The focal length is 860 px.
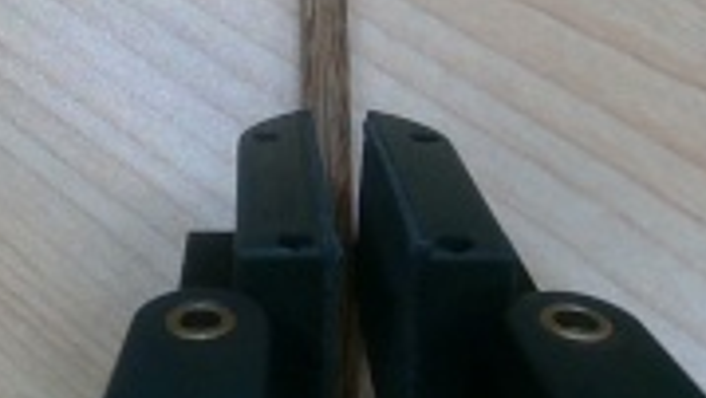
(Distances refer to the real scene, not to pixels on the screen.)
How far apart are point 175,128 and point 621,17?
2.87 inches

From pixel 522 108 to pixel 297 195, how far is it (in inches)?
2.21

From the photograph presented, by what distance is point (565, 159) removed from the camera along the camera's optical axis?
128 mm

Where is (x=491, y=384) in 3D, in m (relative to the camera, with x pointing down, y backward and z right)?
(0.016, -0.079, 0.012)

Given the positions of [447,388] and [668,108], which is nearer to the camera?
[447,388]

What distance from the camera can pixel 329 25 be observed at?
13.1cm

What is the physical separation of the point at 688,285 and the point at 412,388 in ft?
0.194

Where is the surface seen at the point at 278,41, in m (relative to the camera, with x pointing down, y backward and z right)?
(-0.024, -0.128, -0.012)

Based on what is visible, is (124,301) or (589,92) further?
(589,92)

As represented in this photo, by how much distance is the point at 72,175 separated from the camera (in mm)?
115

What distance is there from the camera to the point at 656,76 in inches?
5.39

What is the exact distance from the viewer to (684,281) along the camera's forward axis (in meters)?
0.123

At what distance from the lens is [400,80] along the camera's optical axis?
0.421 ft

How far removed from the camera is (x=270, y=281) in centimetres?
7.7

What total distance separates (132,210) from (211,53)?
28 mm

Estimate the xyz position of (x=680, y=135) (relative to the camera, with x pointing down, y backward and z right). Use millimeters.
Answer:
(-10, -133, 48)

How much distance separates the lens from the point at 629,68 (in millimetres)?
136

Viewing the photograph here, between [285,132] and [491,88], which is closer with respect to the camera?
[285,132]

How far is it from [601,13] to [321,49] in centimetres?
4.6

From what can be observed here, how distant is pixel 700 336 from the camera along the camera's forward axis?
4.73 inches

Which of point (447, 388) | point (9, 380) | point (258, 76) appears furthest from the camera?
point (258, 76)

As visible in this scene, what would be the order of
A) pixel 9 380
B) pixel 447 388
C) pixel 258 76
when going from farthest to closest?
pixel 258 76, pixel 9 380, pixel 447 388
